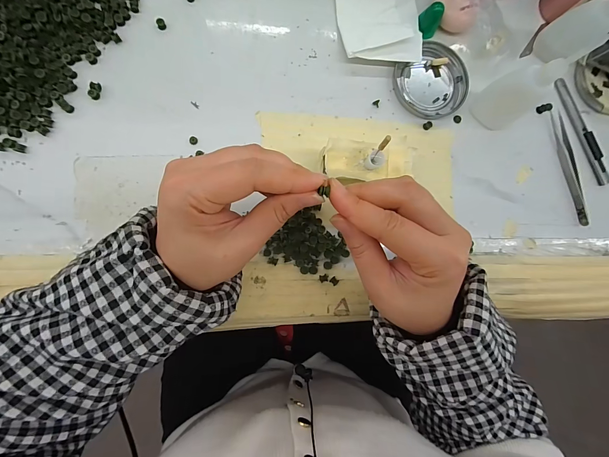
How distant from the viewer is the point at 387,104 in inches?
11.82

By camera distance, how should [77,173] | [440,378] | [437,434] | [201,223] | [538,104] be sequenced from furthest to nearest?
[538,104], [437,434], [77,173], [440,378], [201,223]

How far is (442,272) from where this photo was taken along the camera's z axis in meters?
0.167

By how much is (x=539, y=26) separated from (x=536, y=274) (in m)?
0.282

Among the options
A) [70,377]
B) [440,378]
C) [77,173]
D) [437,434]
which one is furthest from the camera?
[437,434]

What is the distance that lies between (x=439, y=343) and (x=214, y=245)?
155mm

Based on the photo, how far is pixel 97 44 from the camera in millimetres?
262

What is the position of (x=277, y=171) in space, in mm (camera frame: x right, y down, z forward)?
(-15, -31, 159)

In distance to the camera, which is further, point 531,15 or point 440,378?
point 531,15

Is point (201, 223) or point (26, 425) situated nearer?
point (201, 223)

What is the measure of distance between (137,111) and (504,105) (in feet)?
1.137

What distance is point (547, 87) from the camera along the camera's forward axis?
0.255m

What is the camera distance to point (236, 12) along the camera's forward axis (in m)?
0.286

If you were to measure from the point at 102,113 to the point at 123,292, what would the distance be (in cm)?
18.2

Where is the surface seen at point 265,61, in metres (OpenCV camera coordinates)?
(-0.039, -0.163, 0.286)

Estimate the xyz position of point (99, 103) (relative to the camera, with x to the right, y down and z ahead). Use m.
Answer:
(-0.184, -0.112, 0.263)

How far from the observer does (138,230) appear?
179mm

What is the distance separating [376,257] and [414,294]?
0.032 m

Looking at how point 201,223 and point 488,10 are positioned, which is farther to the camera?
point 488,10

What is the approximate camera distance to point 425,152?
303 mm

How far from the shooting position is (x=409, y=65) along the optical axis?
30.5cm

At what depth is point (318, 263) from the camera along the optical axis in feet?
0.917

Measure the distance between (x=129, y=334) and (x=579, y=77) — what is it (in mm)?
505
